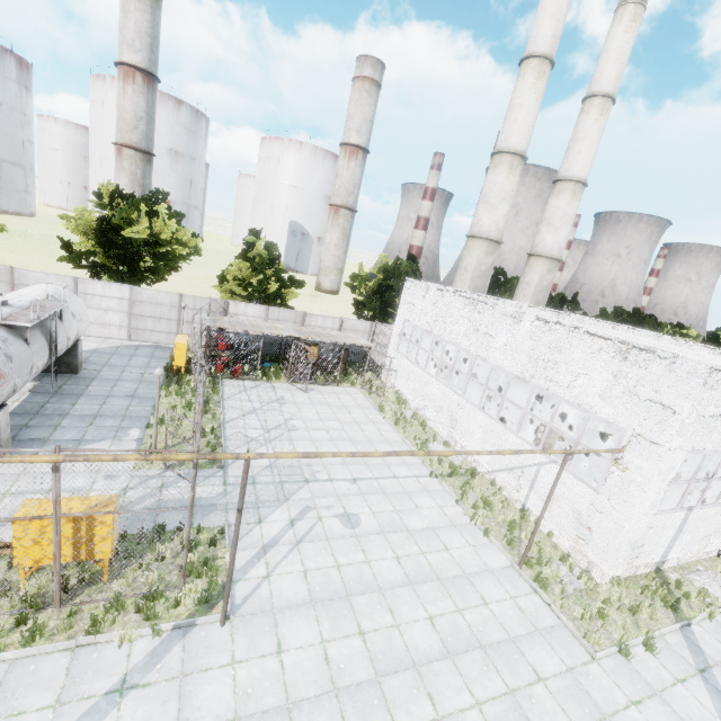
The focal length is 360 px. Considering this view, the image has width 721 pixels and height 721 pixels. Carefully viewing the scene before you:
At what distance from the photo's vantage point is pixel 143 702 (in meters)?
6.74

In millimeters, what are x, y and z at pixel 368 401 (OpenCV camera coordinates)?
(548, 2666, 23375)

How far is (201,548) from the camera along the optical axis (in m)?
10.2

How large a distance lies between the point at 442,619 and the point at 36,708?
8.64 metres

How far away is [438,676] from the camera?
8312 mm

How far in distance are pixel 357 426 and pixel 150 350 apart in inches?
577

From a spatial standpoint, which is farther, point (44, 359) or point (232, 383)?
point (232, 383)

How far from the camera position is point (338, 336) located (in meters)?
25.4

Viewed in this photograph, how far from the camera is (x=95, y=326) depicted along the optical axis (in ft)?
76.6

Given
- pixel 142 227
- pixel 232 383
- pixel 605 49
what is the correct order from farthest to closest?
pixel 605 49 > pixel 142 227 > pixel 232 383

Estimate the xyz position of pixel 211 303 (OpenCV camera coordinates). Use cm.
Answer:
(-1046, -399, 2527)

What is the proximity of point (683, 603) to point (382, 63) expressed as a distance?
8058cm

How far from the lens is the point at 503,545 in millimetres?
13031

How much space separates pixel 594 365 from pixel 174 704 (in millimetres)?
14969

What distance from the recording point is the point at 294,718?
7004mm

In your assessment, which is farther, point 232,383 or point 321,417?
point 232,383

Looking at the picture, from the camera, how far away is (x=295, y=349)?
24.7 metres

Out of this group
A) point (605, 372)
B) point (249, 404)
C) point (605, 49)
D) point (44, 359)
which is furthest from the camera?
point (605, 49)

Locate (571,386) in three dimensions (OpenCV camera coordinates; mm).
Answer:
(8098, 1015, 13820)

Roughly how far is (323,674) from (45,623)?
5.99 m

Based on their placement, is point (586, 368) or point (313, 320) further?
point (313, 320)

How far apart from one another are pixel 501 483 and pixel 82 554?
1525 centimetres

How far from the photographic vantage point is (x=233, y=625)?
838 cm
